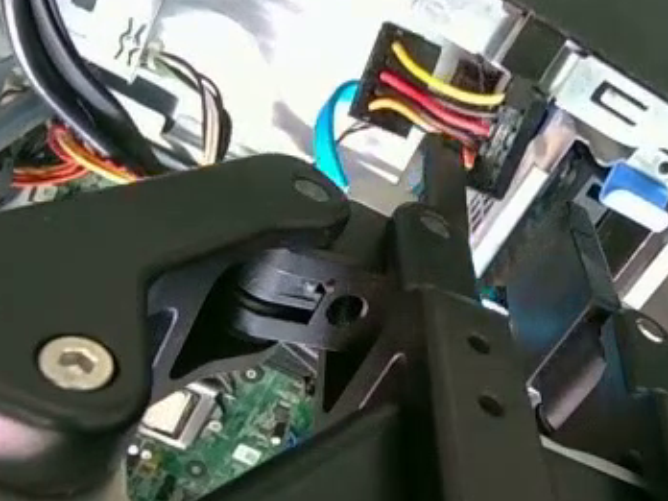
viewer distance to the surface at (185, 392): 0.39 m
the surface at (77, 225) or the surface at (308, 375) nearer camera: The surface at (77, 225)
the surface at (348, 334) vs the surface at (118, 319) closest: The surface at (118, 319)
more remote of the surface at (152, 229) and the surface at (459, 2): The surface at (459, 2)
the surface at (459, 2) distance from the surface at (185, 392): 0.29 m
